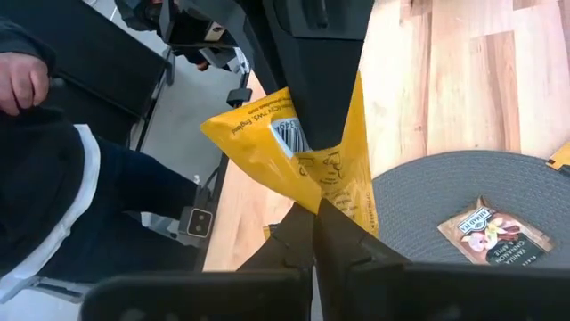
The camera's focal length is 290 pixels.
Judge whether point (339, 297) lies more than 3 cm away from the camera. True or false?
True
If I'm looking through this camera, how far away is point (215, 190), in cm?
52.7 cm
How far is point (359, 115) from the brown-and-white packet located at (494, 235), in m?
0.281 m
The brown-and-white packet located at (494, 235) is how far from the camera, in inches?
11.4 in
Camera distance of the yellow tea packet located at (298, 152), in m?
0.096 m
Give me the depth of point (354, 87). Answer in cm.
10.1 cm
